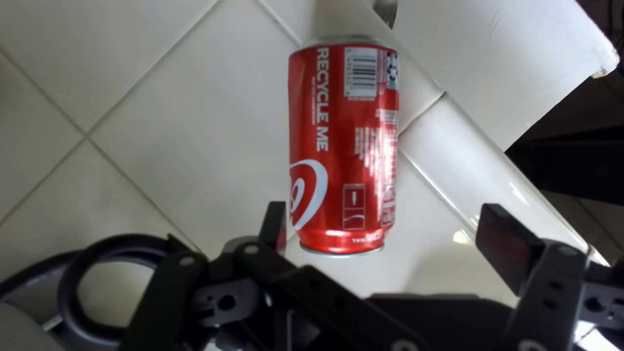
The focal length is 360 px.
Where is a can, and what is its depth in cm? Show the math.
Pixel: (343, 146)
Edges: (343, 42), (343, 254)
Span in the image = 254 − 42 = 212 px
Actual span ≈ 11.4 cm
Depth = focal length × actual span ÷ span in the image = 360 × 11.4 ÷ 212 = 19.4 cm
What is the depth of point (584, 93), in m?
1.153
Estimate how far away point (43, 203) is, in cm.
26.6
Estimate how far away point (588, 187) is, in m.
0.710
